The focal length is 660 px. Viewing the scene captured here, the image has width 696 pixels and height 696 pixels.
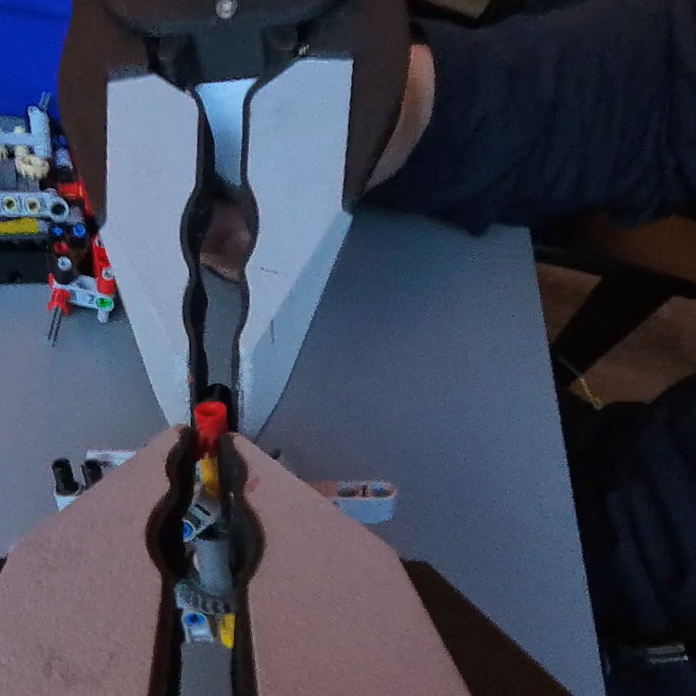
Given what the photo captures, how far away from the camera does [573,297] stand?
1.616m

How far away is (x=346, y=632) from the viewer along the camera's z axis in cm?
7.9

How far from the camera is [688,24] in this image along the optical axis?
39.3cm

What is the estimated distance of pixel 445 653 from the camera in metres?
0.078

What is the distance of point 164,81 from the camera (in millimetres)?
185

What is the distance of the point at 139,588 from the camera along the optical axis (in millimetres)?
81

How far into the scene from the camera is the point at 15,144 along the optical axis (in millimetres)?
253
